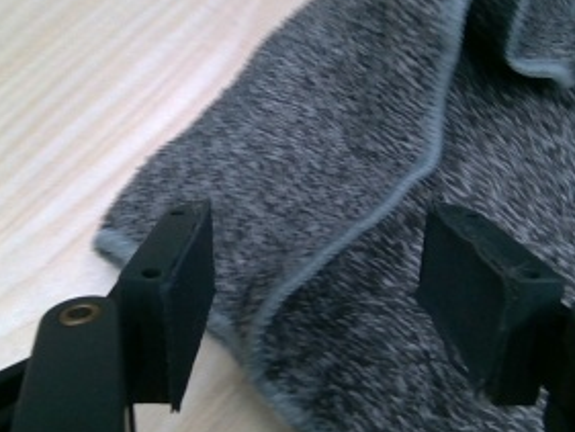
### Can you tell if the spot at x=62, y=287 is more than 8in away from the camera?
No.

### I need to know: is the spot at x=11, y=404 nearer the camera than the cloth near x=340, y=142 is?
Yes.

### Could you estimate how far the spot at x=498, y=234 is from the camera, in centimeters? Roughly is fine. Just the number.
9

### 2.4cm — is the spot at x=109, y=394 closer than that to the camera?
No.

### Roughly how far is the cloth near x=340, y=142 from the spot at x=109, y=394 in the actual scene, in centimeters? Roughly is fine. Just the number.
12

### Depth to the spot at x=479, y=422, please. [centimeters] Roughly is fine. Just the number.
12

